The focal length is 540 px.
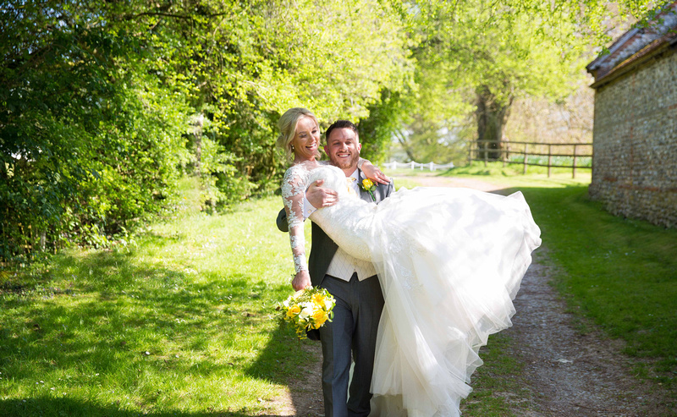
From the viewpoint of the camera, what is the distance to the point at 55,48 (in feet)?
22.9

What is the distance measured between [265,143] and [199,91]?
19.8 ft

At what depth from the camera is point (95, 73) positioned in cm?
690

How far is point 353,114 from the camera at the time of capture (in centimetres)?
1933

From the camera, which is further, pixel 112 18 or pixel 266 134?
pixel 266 134

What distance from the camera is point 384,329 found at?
3510 mm

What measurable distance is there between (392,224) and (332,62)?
12787 mm

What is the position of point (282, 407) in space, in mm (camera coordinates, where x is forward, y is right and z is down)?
(4719, -492, 1740)

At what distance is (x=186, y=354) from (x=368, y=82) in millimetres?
14311

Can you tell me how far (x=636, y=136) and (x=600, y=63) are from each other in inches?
179

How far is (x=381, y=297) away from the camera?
3.64 metres

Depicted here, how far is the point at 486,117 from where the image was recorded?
108ft

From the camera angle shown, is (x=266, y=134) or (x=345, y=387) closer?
(x=345, y=387)

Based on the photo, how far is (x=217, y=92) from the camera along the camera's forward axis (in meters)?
14.0

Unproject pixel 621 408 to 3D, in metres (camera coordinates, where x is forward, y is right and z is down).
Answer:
(5.01, 2.63, 1.86)

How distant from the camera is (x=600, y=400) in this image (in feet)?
17.0

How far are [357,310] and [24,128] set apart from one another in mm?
5157

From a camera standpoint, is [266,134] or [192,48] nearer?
[192,48]

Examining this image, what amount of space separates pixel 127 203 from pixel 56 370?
19.6 feet

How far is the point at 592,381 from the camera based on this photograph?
5664 mm

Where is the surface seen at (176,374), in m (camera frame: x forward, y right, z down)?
(5.04, -1.51, 1.55)

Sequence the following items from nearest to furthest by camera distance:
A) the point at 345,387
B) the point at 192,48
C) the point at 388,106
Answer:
the point at 345,387, the point at 192,48, the point at 388,106

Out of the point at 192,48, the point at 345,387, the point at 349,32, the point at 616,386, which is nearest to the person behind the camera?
the point at 345,387
